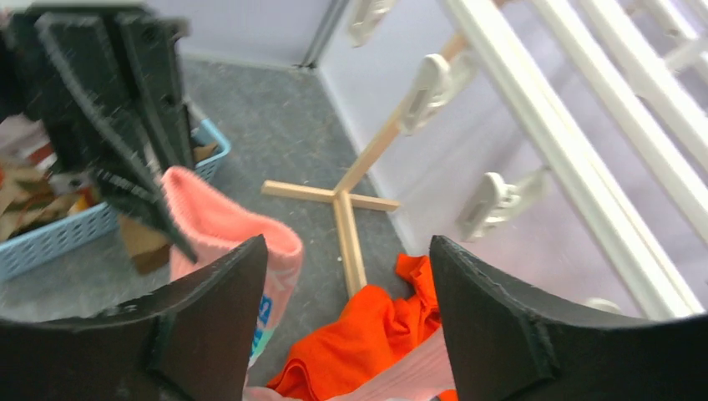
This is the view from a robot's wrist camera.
What is the remaining forward travel for the fingers to reach the orange garment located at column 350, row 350?
1: 18.0 cm
2: 4.0 cm
3: 10.9 cm
4: 6.6 cm
4
Am I to the right of the blue basket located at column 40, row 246, meaning I should slide left?
1: Yes
2: No
1
